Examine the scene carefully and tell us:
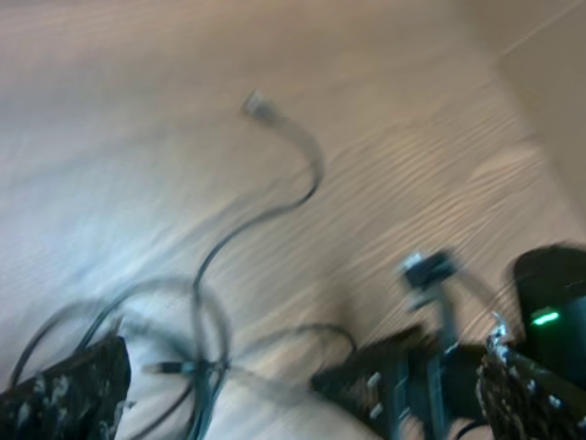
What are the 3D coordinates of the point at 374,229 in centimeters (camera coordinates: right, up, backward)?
(10.2, -1.2, -49.1)

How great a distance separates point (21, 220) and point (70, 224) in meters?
0.034

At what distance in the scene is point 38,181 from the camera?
1.121ft

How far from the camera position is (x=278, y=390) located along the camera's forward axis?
38.2cm

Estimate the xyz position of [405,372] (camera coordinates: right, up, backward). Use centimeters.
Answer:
(7.8, -10.4, -26.7)

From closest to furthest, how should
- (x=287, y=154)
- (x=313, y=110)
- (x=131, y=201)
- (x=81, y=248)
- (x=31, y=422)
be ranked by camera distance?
(x=31, y=422) → (x=81, y=248) → (x=131, y=201) → (x=287, y=154) → (x=313, y=110)

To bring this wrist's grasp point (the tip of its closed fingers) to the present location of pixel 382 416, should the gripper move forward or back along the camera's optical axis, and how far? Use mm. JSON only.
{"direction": "forward", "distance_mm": 174}

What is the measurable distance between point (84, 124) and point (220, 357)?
24.8 centimetres

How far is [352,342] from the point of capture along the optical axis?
43.1 cm

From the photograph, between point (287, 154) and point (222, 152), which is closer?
point (222, 152)

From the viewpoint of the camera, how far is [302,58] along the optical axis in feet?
1.702

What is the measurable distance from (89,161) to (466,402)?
364mm

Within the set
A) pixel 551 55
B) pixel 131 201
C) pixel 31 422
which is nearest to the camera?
pixel 31 422

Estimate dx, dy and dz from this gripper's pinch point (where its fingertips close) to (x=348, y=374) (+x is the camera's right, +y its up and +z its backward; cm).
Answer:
(3.8, -8.2, -20.1)

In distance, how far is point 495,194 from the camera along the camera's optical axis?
0.625 m

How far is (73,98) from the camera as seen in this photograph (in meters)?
0.374

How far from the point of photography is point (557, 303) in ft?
0.684

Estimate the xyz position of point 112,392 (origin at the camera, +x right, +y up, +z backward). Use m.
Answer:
(-0.040, -0.039, -0.090)

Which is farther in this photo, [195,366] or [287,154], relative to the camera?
[287,154]

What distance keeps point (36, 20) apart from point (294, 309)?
372mm

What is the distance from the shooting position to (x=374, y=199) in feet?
1.655

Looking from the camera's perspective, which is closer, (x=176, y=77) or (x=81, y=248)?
(x=81, y=248)

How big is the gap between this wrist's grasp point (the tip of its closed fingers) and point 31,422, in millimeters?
55

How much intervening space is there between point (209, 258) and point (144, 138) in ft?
0.436

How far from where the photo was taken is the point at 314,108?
1.652 ft

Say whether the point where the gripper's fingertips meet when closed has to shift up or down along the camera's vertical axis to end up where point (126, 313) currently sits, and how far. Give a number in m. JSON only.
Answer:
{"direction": "down", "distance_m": 0.045}

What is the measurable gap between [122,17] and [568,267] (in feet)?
1.503
